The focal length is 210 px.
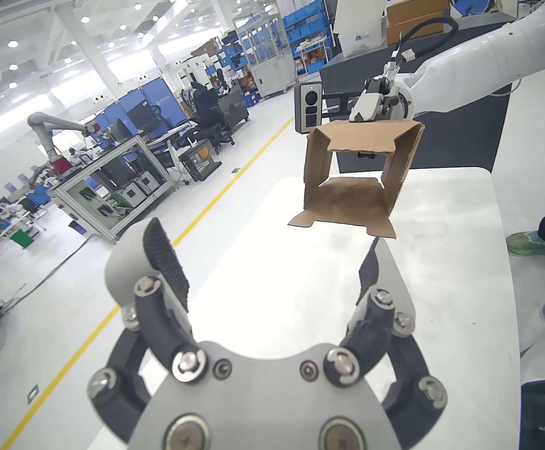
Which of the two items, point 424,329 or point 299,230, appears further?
point 299,230

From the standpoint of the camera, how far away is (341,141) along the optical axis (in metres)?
0.14

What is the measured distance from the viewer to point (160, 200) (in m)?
3.15

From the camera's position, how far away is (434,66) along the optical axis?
0.27 m

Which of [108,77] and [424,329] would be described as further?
[108,77]

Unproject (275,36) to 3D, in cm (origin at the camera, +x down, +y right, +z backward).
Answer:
(-502.0, 26.0, -508.7)

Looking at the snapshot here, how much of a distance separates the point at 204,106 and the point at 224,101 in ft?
1.73

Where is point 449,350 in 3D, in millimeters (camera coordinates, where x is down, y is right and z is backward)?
(172, 258, -263)

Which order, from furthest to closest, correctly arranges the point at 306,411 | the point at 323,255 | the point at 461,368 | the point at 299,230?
the point at 299,230 > the point at 323,255 > the point at 461,368 > the point at 306,411

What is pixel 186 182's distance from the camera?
312.4cm

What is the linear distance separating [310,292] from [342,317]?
0.261 ft

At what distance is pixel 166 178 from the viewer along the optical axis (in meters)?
3.03

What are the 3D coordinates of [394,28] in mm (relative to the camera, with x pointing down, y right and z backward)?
(-798, 519, -740)

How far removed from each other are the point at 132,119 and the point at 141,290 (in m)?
3.51

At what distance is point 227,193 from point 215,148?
179.9 centimetres

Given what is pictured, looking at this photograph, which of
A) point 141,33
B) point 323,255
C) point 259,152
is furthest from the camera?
point 141,33

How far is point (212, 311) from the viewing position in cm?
48.1

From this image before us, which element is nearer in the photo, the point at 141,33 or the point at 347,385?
the point at 347,385

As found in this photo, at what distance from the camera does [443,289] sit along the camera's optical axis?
0.32 m

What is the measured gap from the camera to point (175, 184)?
312.3 cm

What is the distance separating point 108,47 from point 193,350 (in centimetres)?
850.4

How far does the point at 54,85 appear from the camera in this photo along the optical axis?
15.312ft

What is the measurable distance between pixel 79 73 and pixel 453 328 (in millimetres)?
8358
